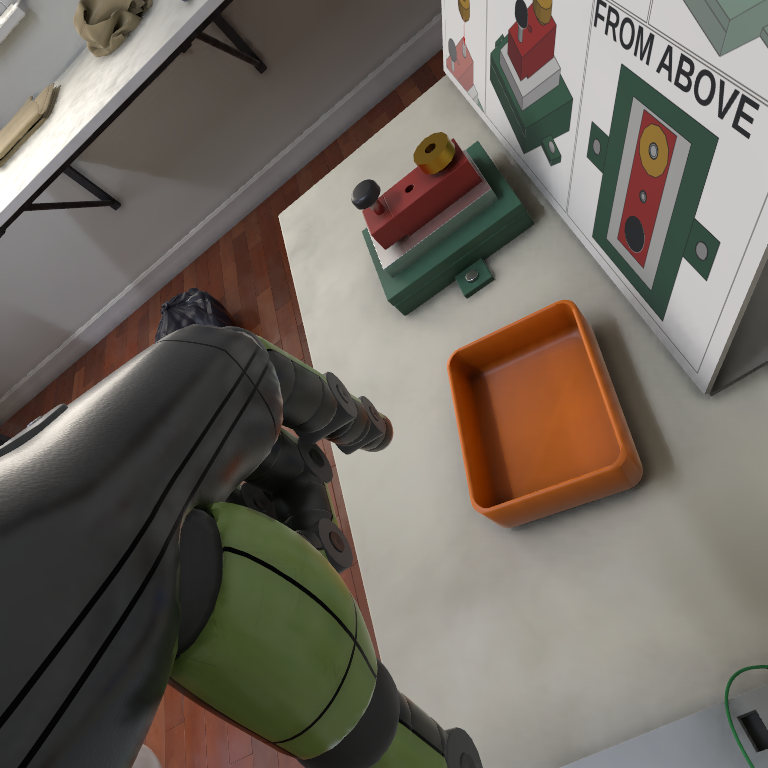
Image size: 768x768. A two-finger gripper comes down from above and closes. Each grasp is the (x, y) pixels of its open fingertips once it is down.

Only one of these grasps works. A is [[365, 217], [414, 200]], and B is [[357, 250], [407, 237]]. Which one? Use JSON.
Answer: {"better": "A", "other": "slips"}

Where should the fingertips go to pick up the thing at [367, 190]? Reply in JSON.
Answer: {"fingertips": [[366, 238], [409, 196]]}

